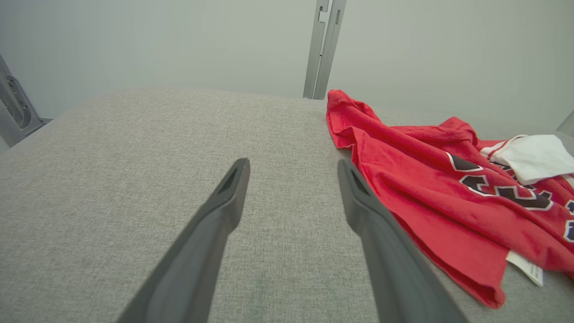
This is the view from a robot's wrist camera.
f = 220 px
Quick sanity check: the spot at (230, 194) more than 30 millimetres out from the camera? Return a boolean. true
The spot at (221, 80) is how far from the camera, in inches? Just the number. 28.0
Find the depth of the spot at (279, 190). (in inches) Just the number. 8.6
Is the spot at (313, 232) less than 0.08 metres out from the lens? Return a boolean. false
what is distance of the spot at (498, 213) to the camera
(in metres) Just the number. 0.203
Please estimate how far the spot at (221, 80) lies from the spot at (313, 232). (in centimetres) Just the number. 64.8
